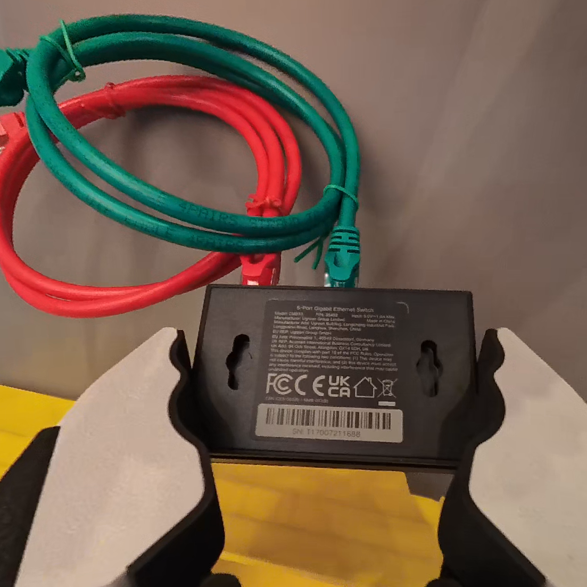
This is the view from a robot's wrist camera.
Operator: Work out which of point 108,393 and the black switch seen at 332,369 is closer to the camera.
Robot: Point 108,393, it seems.
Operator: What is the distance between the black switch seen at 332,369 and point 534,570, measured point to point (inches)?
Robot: Around 2.9 in.
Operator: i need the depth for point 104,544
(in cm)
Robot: Somewhere near 6.3 cm.
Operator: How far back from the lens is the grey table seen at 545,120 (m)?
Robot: That's 0.195 m.
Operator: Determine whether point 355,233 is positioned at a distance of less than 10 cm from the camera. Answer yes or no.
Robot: no
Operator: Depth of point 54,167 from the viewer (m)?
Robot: About 0.143 m from the camera.
